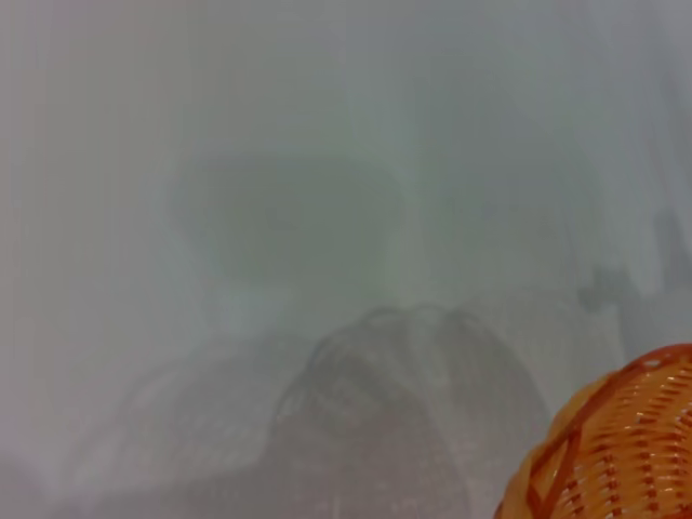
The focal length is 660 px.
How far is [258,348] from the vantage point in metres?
0.244

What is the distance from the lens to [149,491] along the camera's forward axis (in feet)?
0.678

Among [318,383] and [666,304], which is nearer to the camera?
[318,383]

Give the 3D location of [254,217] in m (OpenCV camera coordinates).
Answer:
(-0.033, -0.017, 0.258)

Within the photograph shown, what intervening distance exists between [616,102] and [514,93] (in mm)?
134

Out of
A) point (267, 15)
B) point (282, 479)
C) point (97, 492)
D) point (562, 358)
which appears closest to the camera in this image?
point (97, 492)

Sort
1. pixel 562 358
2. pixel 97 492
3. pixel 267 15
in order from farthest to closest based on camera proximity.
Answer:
pixel 562 358 → pixel 267 15 → pixel 97 492

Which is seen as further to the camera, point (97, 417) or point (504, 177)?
point (504, 177)

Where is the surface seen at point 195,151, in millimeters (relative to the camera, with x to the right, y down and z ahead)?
(-54, -42, 248)

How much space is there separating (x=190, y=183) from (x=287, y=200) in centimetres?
4.3

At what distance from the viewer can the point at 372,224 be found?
29.9 centimetres

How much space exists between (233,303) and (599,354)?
0.247 metres

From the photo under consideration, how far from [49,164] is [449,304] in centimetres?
18.7

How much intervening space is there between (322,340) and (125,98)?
0.117 meters

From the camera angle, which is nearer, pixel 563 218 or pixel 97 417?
pixel 97 417

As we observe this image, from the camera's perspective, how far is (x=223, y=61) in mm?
268

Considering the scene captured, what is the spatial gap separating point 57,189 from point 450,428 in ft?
0.629

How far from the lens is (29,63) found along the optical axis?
0.217m

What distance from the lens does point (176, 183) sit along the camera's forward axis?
240 millimetres

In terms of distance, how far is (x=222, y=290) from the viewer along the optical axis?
0.240 m

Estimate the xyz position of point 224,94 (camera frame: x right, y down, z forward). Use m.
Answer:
(-0.046, -0.067, 0.264)

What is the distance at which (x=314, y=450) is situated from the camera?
0.249 meters

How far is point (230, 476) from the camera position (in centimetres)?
22.5
